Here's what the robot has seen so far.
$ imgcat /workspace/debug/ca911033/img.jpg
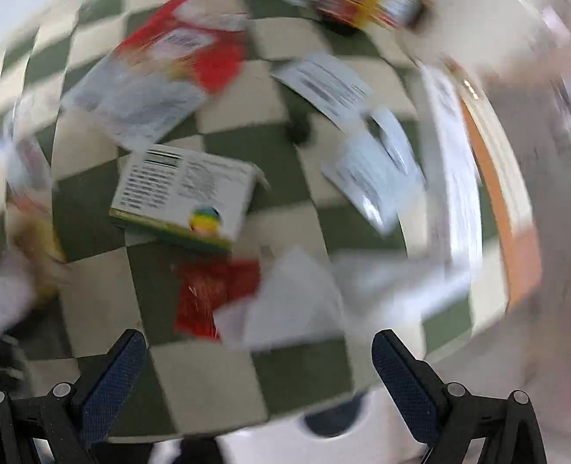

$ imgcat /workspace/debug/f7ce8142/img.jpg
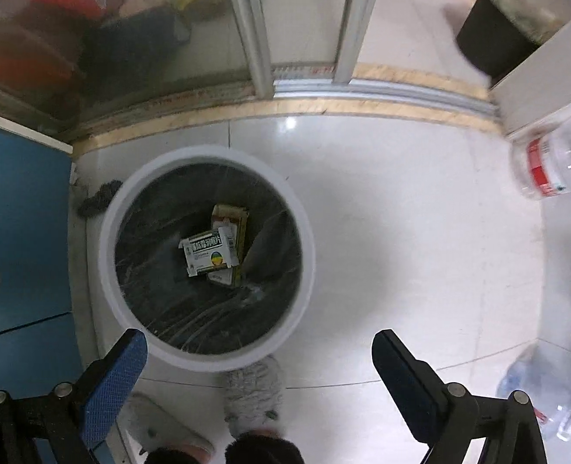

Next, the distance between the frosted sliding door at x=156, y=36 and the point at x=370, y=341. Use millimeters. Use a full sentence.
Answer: A straight line from the frosted sliding door at x=156, y=36 to the point at x=370, y=341 would be 699 millimeters long.
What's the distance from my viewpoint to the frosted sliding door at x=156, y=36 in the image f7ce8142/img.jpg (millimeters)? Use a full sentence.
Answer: From the lens, the frosted sliding door at x=156, y=36 in the image f7ce8142/img.jpg is about 321 millimeters away.
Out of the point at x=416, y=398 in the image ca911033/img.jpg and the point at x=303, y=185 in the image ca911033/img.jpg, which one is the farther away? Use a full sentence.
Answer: Comparing the point at x=303, y=185 in the image ca911033/img.jpg and the point at x=416, y=398 in the image ca911033/img.jpg, the more distant object is the point at x=303, y=185 in the image ca911033/img.jpg.
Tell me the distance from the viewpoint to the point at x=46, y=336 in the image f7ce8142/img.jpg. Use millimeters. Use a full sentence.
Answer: The scene depth at the point at x=46, y=336 in the image f7ce8142/img.jpg is 327 millimeters.
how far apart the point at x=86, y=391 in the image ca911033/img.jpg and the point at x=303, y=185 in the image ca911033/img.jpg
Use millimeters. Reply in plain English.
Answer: Straight-line distance, the point at x=86, y=391 in the image ca911033/img.jpg to the point at x=303, y=185 in the image ca911033/img.jpg: 210 millimeters.
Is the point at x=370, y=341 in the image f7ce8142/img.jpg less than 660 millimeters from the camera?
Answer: Yep.
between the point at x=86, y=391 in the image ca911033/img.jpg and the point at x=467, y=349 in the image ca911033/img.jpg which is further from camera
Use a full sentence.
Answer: In terms of distance to the camera, between the point at x=86, y=391 in the image ca911033/img.jpg and the point at x=467, y=349 in the image ca911033/img.jpg the larger belongs to the point at x=467, y=349 in the image ca911033/img.jpg.
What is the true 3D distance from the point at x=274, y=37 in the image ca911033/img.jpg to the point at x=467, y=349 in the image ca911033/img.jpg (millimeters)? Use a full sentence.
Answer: The actual distance between the point at x=274, y=37 in the image ca911033/img.jpg and the point at x=467, y=349 in the image ca911033/img.jpg is close to 903 millimeters.
